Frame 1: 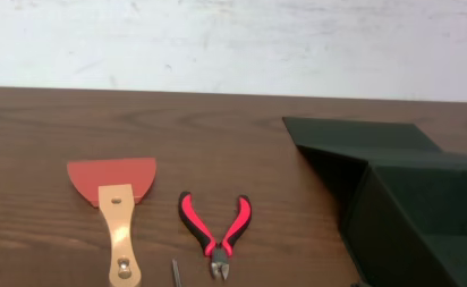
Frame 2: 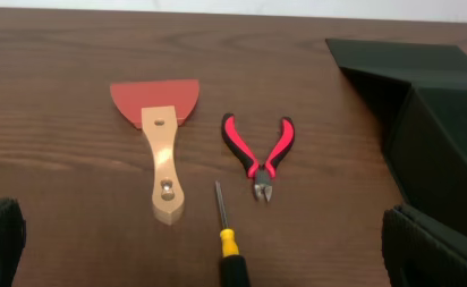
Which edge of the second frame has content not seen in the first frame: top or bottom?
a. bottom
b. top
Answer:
a
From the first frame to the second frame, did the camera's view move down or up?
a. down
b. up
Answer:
a
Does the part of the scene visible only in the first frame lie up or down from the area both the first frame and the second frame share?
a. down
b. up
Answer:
b
